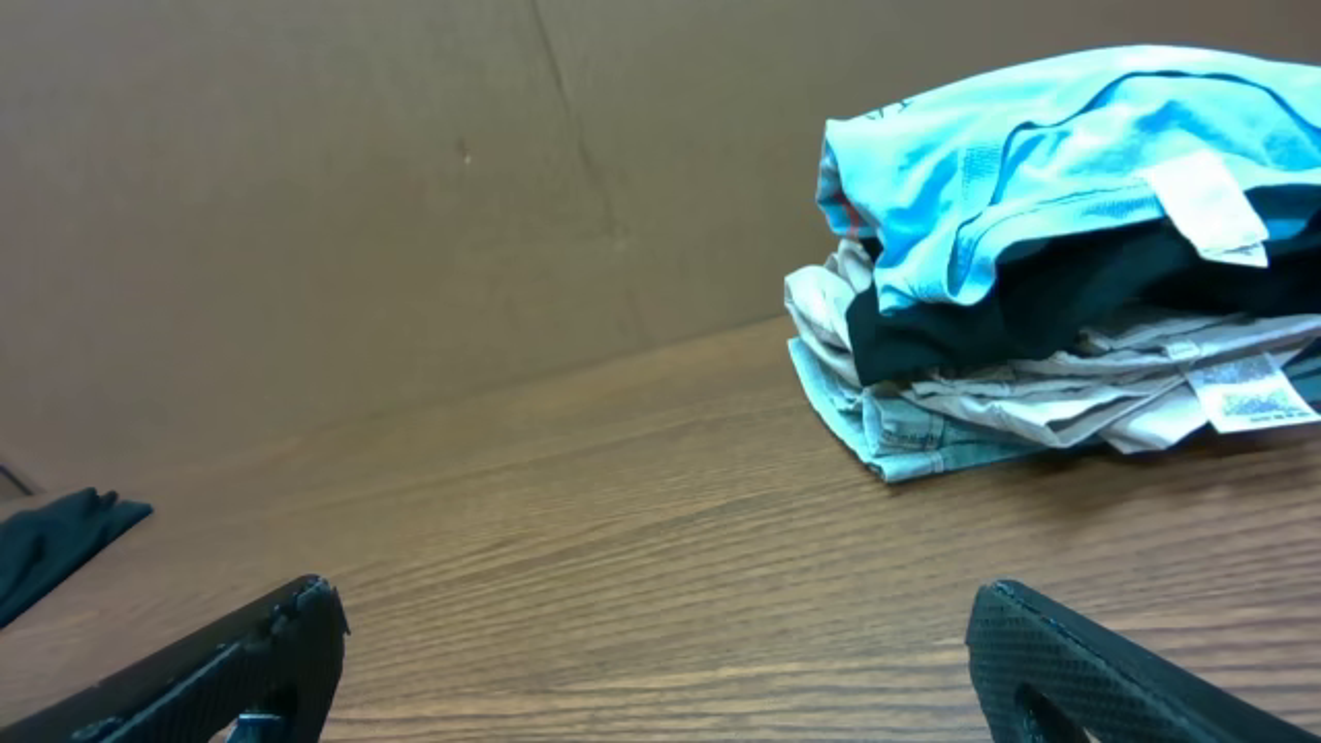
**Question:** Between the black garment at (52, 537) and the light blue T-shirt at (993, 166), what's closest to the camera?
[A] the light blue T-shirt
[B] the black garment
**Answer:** A

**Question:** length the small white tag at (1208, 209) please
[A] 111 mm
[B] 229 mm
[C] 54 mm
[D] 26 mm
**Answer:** C

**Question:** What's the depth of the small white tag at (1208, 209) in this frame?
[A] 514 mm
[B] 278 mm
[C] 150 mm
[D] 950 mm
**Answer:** B

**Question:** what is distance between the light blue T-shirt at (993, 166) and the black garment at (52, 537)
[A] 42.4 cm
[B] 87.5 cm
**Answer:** B

